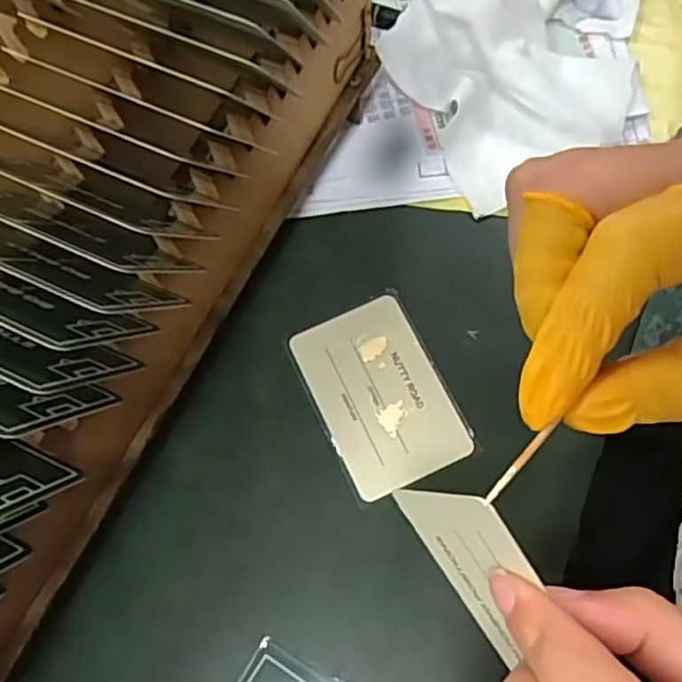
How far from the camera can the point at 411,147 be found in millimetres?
345

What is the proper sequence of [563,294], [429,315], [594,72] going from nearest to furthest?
[563,294] < [429,315] < [594,72]

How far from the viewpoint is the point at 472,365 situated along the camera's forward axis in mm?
301

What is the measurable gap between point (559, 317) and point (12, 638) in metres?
0.229

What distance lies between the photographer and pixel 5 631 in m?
0.247

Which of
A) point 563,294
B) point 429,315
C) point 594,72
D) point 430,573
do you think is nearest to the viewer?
point 563,294

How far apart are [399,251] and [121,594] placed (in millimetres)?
199

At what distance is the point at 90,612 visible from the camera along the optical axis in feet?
0.899

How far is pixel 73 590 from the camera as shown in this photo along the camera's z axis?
27.8 centimetres

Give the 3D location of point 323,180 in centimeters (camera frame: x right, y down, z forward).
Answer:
(-0.7, -7.8, 34.2)

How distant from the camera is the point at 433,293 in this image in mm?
317

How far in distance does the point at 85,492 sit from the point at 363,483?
11.2 cm

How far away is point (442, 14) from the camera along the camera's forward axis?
0.341 metres

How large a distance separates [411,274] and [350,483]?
0.343 ft

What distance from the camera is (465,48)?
34.5 centimetres

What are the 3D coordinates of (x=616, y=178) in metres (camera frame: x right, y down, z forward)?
(0.067, -0.038, 0.161)

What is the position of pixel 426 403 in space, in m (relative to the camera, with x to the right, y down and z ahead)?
(0.039, 0.029, 0.294)

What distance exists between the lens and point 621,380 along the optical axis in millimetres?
160

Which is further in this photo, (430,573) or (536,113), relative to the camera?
(536,113)

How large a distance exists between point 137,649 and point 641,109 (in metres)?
0.345

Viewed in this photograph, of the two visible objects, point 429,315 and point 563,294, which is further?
point 429,315

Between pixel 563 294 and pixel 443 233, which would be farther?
pixel 443 233

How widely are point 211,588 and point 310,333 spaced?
0.119 m
